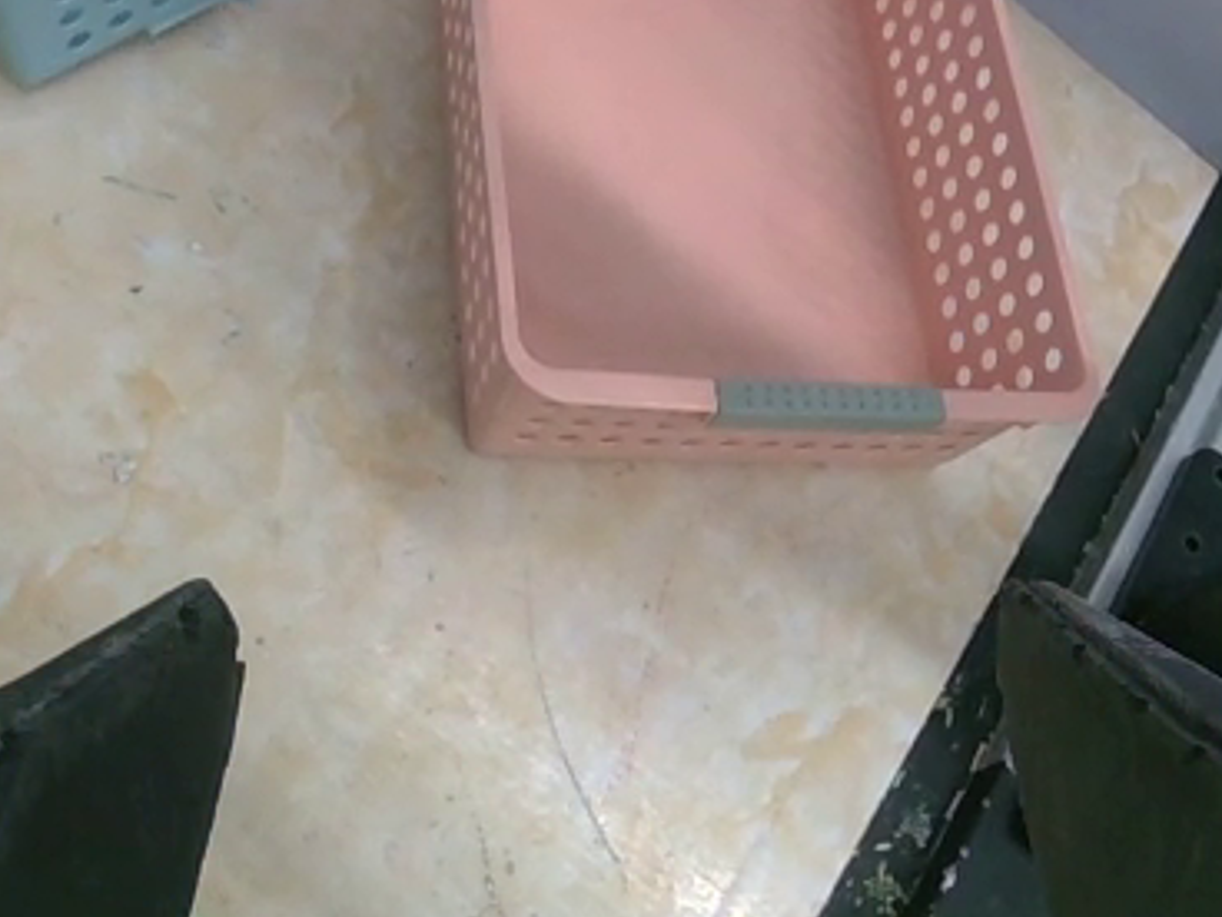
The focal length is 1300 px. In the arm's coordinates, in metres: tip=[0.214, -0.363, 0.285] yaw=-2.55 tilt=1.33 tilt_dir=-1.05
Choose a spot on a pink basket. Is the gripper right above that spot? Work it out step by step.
Pink basket: at (762, 230)
Spot straight below the gripper: (357, 897)
Gap right in the picture ≈ 0.136 m
Gap up in the picture ≈ 0.260 m
Picture right, in the arm's axes = (cos(yaw), sin(yaw)) = (cos(-2.55), sin(-2.55)) = (-0.830, -0.558)
Picture up, in the arm's axes = (-sin(yaw), cos(yaw)) = (0.558, -0.830)
Move = gap right · picture right + gap up · picture up = 0.136 · (-0.830, -0.558) + 0.260 · (0.558, -0.830) = (0.032, -0.292) m
Goal = tip + move = (0.214, -0.363) + (0.032, -0.292) = (0.246, -0.655) m
Length of the move = √(0.032² + (-0.292)²) = 0.294 m
Lined up (within 0.02 m)? 0.294 ≥ 0.02, so no
